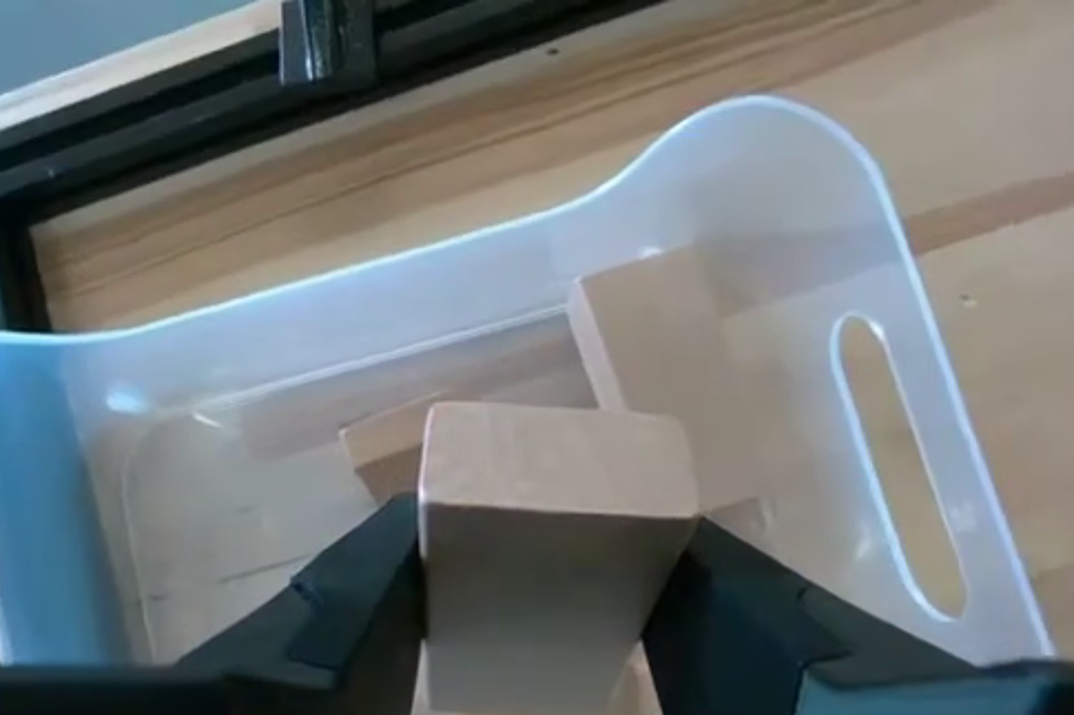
| the tan block near [554, 499] real width | 2.9 cm |
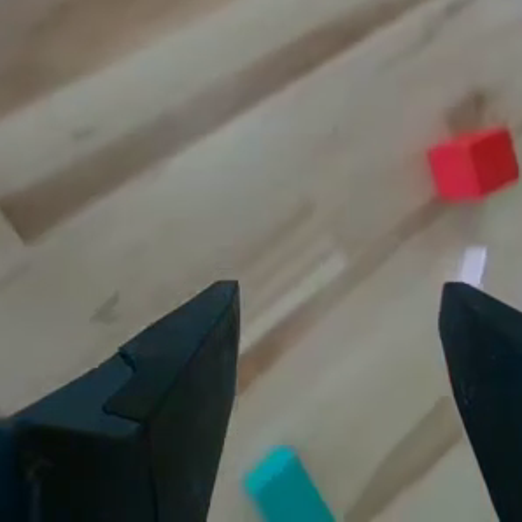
| the red cube near [473, 163] real width | 4.3 cm |
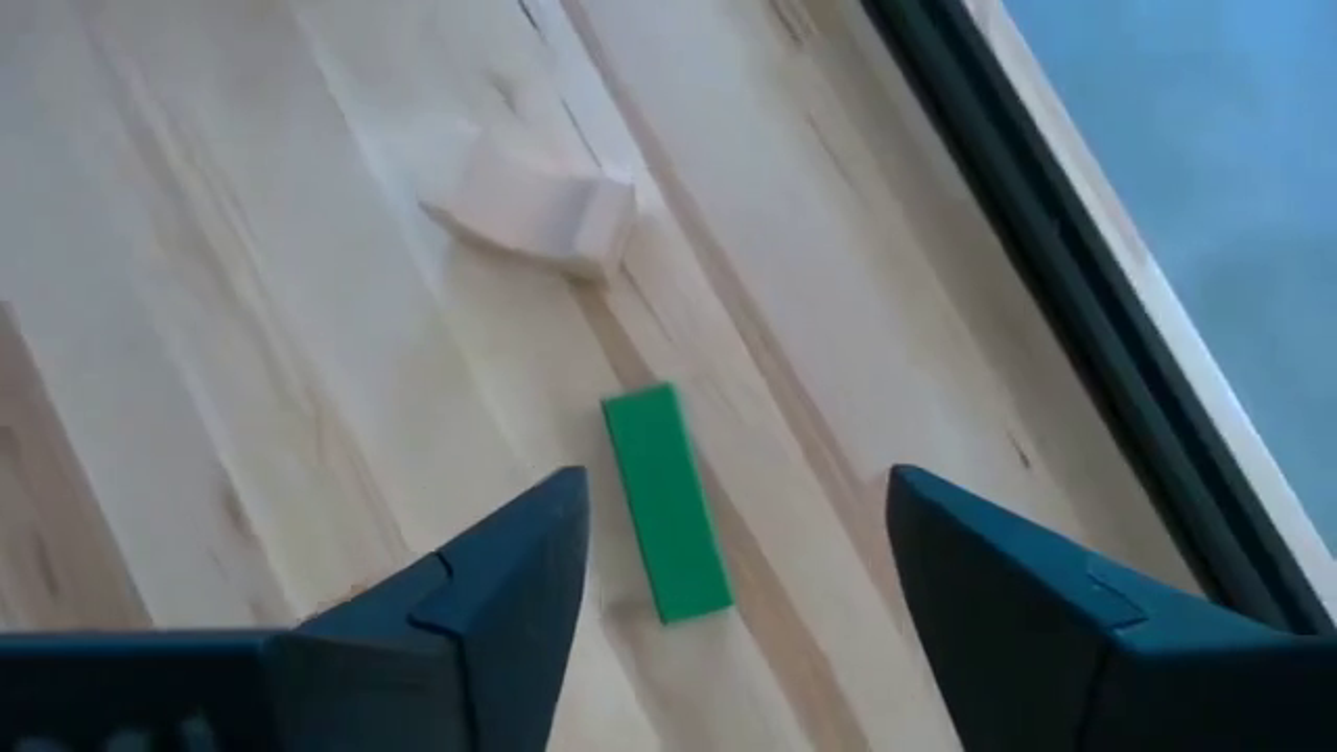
| the green bar near [667, 502] real width | 2.4 cm |
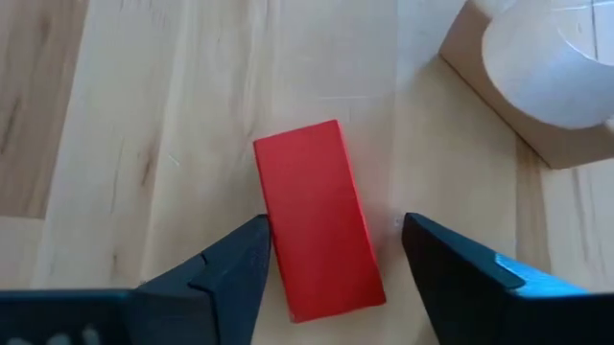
| the red bar block near [317, 230] real width | 2.9 cm |
